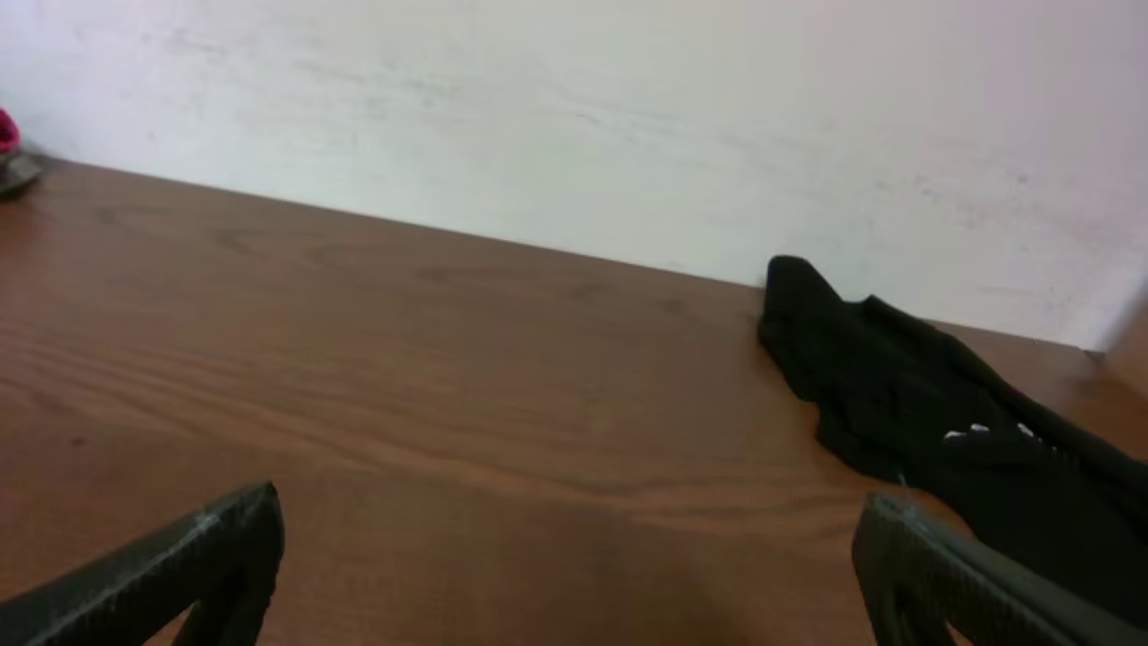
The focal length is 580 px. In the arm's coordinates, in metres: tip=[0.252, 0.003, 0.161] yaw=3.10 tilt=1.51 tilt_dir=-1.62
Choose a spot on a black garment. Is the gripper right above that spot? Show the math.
Black garment: pixel (926, 422)
Where the gripper would land: below the image
Offset right in the image ≈ 0.264 m
Offset up in the image ≈ 0.254 m
Image right, in the arm's axes = (cos(yaw), sin(yaw)) = (cos(3.10), sin(3.10)) = (-0.999, 0.042)
Image up, in the arm's axes = (-sin(yaw), cos(yaw)) = (-0.042, -0.999)
Move = offset right × image right + offset up × image up = 0.264 × (-0.999, 0.042) + 0.254 × (-0.042, -0.999) = (-0.274, -0.243) m
New position = tip + move = (0.252, 0.003) + (-0.274, -0.243) = (-0.022, -0.240) m
Length of the move = √((-0.274)² + (-0.243)²) = 0.366 m
Lined up (within 0.02 m)? 0.366 ≥ 0.02, so no
